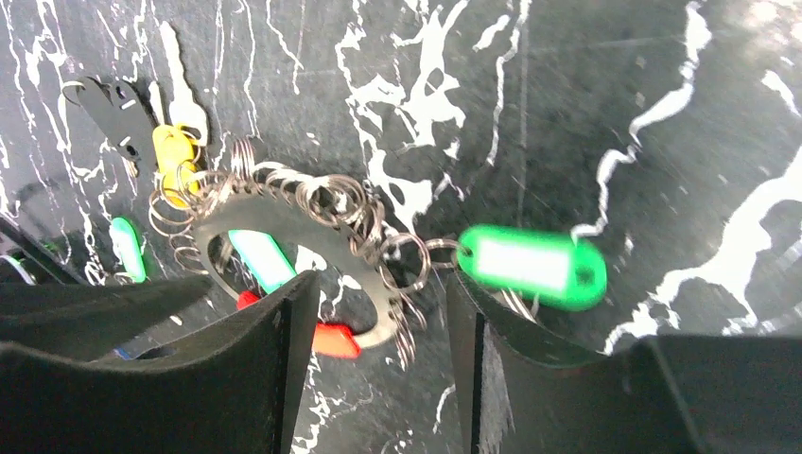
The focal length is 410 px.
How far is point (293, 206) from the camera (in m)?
0.18
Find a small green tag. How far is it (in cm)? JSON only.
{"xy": [530, 262], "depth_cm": 13.5}
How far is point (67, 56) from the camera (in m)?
0.22
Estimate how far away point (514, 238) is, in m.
0.14
